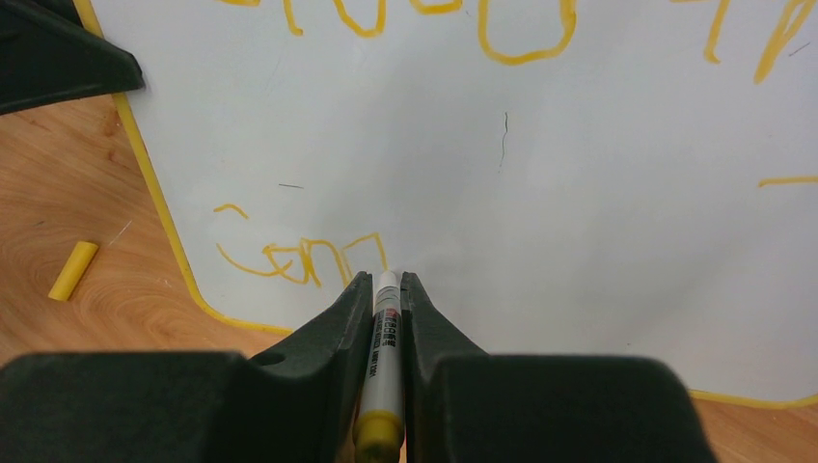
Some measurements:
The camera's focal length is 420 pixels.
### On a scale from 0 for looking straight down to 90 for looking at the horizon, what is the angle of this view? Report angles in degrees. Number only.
17

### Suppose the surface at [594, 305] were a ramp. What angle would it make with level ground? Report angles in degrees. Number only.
55

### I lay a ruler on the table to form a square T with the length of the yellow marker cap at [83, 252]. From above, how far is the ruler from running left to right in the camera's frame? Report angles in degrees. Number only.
24

